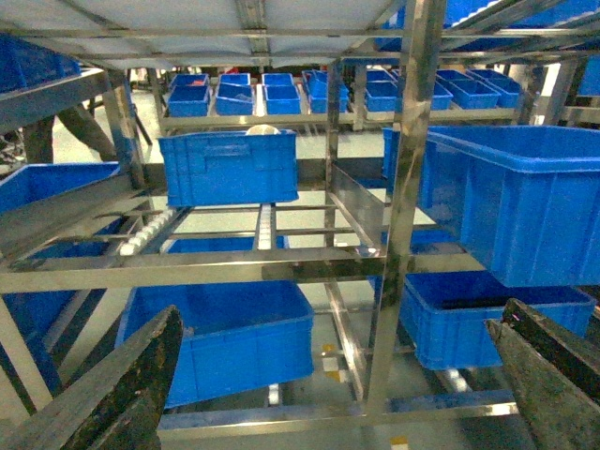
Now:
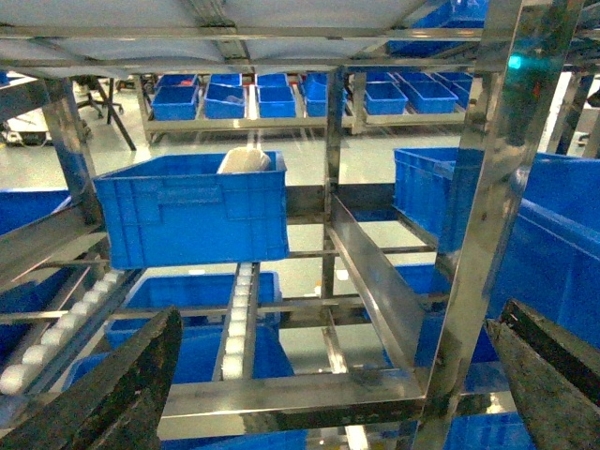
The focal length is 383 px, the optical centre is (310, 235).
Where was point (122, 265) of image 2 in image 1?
[176, 204]
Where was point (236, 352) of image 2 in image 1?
[265, 243]
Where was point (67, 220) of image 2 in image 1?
[120, 184]
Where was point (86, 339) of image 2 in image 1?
[159, 245]
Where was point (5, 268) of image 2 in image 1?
[85, 210]
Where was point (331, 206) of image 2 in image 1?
[331, 175]
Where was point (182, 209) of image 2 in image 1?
[221, 161]
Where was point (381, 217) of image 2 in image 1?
[373, 184]
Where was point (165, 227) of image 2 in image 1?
[208, 175]
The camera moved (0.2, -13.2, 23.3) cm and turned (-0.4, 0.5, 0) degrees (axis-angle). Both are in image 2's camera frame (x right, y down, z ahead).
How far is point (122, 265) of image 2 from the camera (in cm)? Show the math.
Same point in image 1: (176, 204)
Lens distortion: small
Without the rotation = (176, 204) rotated by (0.4, -0.5, 0) degrees = (172, 201)
Shift in y = 201 - 265 = -64 px
Pixels from centre = 201 - 235 = -34 px
Depth = (focal length * move down - pixels from centre * move ahead) / shift = (383 * (-13.2) - (-34) * 23.3) / (-64) = (-5055.6 - (-792.2)) / (-64) = -4263.4 / (-64) = 66.6 cm
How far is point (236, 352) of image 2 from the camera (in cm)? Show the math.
Same point in image 1: (265, 243)
Lens distortion: small
Without the rotation = (265, 243) rotated by (0.4, -0.5, 0) degrees = (262, 240)
Shift in y = 240 - 352 = -112 px
Pixels from centre = 240 - 235 = 5 px
Depth = (focal length * move down - pixels from centre * move ahead) / shift = (383 * (-13.2) - 5 * 23.3) / (-112) = (-5055.6 - 116.5) / (-112) = -5172.1 / (-112) = 46.2 cm
